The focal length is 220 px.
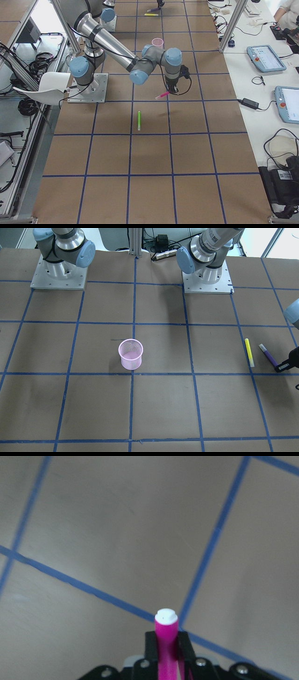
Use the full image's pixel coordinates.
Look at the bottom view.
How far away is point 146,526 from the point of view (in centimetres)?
28.2

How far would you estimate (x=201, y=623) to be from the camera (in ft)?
0.916

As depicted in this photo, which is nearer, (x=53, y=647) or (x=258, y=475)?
(x=258, y=475)

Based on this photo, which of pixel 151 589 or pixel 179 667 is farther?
pixel 151 589

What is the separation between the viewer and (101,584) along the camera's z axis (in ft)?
0.942

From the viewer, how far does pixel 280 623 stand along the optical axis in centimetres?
27.3

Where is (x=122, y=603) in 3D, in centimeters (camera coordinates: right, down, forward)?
(-3.7, 4.6, 28.5)

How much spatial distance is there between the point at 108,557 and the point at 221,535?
0.147 metres

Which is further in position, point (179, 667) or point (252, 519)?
point (252, 519)

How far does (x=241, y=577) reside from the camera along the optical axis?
0.902ft

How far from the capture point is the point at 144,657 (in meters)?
0.119

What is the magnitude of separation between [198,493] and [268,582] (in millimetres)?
143

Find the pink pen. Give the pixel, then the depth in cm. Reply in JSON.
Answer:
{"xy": [166, 643], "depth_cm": 13.6}

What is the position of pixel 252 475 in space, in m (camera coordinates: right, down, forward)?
(0.128, -0.116, 0.271)

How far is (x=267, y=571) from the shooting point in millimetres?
273

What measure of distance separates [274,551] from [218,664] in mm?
212

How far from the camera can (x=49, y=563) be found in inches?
11.46

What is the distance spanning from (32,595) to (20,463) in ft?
0.590
